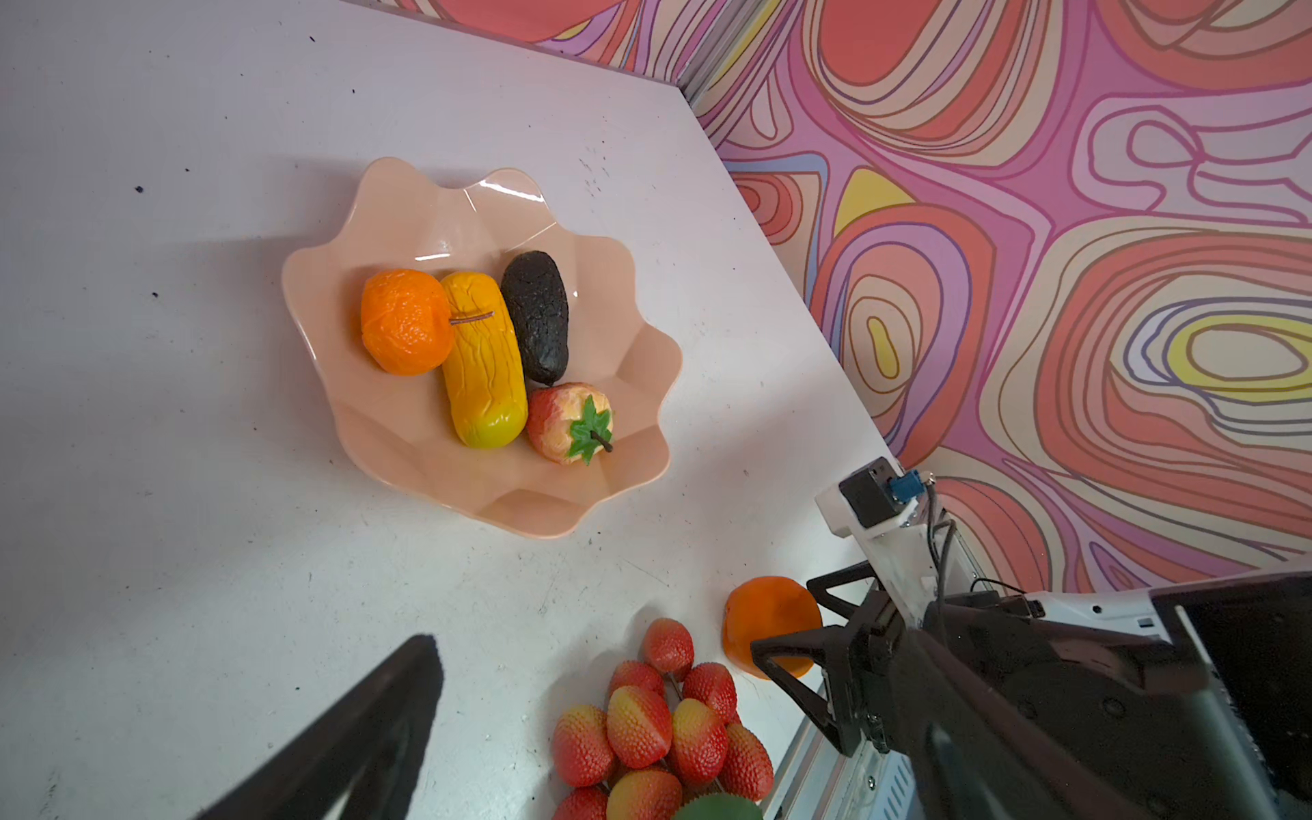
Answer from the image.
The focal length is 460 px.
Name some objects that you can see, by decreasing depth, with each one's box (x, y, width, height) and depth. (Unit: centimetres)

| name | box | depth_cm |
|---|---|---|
| black avocado | [501, 251, 68, 135] | 34.1 |
| red strawberry | [642, 618, 52, 62] | 30.7 |
| red fruit with leaf | [525, 382, 88, 83] | 30.4 |
| red strawberry | [682, 662, 59, 63] | 29.2 |
| yellow fruit | [441, 272, 87, 176] | 29.1 |
| red strawberry | [607, 660, 58, 39] | 28.9 |
| red strawberry | [719, 724, 55, 77] | 26.3 |
| pink scalloped bowl | [282, 159, 400, 379] | 26.0 |
| red strawberry | [671, 699, 57, 90] | 24.9 |
| red strawberry | [551, 705, 63, 83] | 24.8 |
| red strawberry | [606, 685, 66, 84] | 24.0 |

